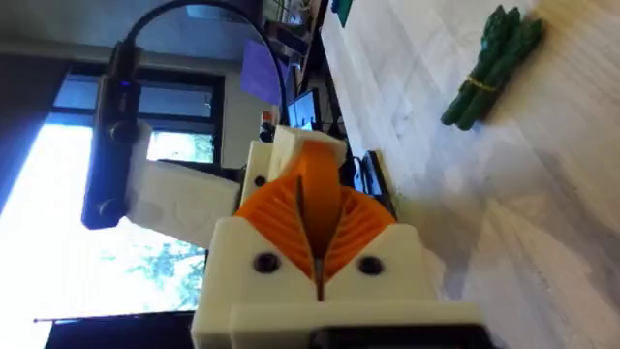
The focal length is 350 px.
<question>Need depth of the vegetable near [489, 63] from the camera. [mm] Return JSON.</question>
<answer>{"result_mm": 262}</answer>
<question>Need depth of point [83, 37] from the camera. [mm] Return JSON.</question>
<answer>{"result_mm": 2866}</answer>
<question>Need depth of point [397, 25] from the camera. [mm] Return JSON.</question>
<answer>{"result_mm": 454}</answer>
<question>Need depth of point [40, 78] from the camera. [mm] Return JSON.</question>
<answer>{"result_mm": 2655}</answer>
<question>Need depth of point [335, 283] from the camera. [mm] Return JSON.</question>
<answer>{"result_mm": 123}</answer>
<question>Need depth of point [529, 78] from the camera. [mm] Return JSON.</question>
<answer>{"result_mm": 250}</answer>
